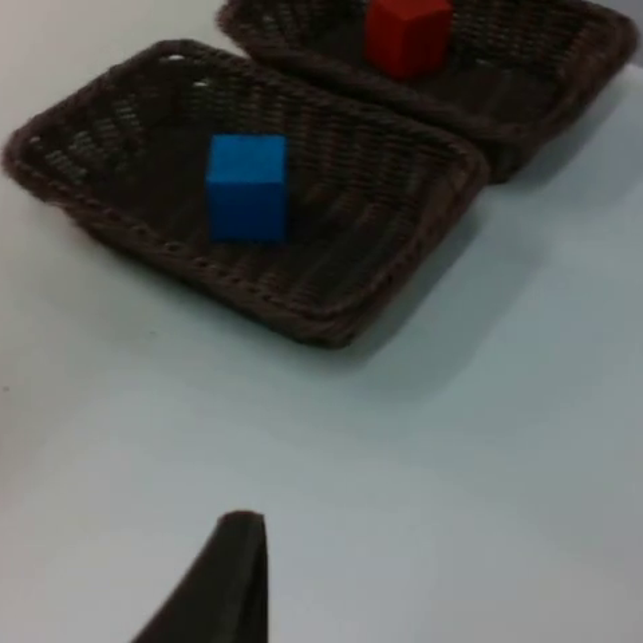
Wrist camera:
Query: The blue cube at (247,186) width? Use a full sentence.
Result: Measured across, the blue cube at (247,186) comes to 5.1 cm.
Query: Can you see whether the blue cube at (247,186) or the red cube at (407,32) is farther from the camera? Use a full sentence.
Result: Comparing the red cube at (407,32) and the blue cube at (247,186), the more distant object is the red cube.
